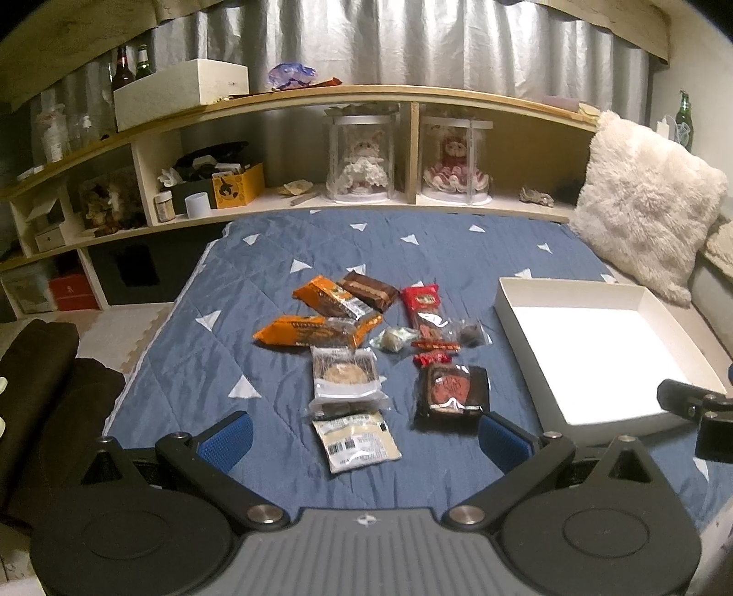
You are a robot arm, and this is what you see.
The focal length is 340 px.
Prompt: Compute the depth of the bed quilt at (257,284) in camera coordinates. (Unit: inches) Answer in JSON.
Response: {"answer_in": 20.8}

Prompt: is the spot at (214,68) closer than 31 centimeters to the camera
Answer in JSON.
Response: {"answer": false}

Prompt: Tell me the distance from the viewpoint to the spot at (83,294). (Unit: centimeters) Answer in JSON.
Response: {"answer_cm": 92.9}

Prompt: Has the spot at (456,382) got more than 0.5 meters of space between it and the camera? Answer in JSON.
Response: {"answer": false}

